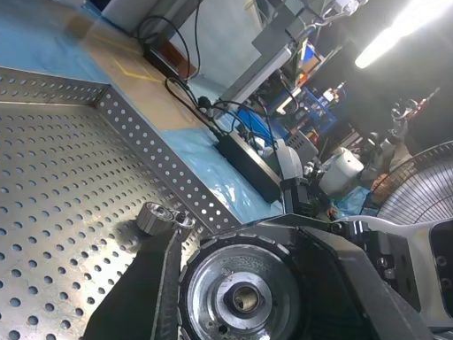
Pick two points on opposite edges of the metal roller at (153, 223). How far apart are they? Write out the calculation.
Real size ≈ 3.2 cm
Opposite edges: (148, 234), (162, 206)
Size in pixels = √((162 - 148)² + (234 - 206)²) = 31 px
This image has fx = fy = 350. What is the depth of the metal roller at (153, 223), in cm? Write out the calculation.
Depth = focal length × real size / size in pixels = 350 × 3.2 / 31 = 36.1 cm
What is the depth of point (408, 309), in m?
0.069
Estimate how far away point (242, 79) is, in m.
0.962
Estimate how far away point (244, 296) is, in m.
0.100
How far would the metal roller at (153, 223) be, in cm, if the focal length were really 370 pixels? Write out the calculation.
Depth = focal length × real size / size in pixels = 370 × 3.2 / 31 = 38.2 cm
